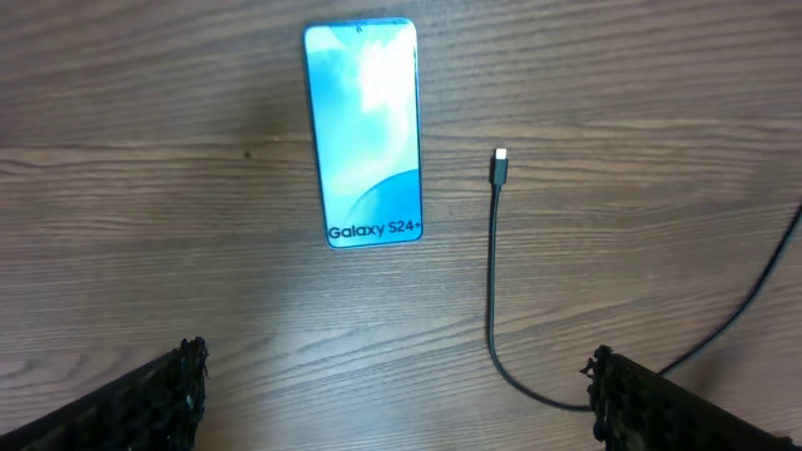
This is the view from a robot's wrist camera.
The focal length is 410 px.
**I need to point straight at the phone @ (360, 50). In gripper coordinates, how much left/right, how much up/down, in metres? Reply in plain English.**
The in-plane displacement from the gripper axis to the phone @ (360, 50) amounts to 0.028 m left and 0.058 m up.

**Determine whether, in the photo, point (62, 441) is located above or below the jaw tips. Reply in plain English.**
Point (62, 441) appears below the jaw tips in the photo.

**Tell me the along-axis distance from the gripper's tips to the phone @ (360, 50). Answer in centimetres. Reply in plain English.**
Along the tool axis, the phone @ (360, 50) sits beyond the tool tip by 22.3 cm.

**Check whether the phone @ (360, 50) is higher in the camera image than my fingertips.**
Yes.

